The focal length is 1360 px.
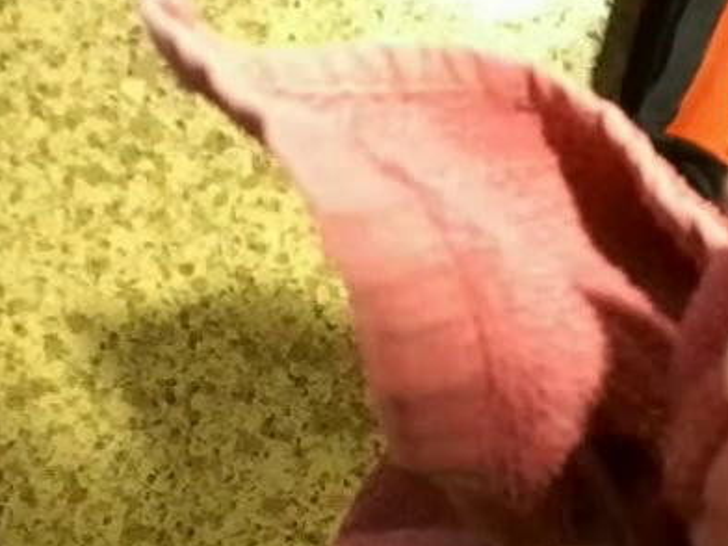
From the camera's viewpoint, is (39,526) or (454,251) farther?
(39,526)

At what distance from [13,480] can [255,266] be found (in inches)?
4.14

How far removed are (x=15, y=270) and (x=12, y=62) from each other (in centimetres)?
6.4

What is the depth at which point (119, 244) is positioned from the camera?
43.8 cm

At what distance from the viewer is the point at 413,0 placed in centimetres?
43.4

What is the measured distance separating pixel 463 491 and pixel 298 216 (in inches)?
11.14

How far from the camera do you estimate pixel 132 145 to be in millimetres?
436

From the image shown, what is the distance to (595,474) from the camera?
0.505 feet

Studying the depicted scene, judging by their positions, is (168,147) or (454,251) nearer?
(454,251)

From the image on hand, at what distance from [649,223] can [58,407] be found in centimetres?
31.3

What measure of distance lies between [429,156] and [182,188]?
0.938ft

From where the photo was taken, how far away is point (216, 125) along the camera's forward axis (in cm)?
43.5

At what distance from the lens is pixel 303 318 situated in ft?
1.450

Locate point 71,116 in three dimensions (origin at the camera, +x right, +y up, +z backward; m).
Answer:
(-0.091, 0.048, -0.434)

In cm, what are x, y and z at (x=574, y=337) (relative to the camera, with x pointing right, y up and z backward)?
(2.4, -0.8, -15.7)

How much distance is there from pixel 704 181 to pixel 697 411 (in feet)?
0.763

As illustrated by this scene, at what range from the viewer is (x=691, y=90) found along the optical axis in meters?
0.369

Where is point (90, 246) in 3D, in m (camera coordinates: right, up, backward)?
(-0.086, 0.008, -0.438)

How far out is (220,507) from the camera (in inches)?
17.57

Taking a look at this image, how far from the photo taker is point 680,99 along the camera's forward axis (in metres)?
0.366

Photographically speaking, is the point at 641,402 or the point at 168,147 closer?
the point at 641,402
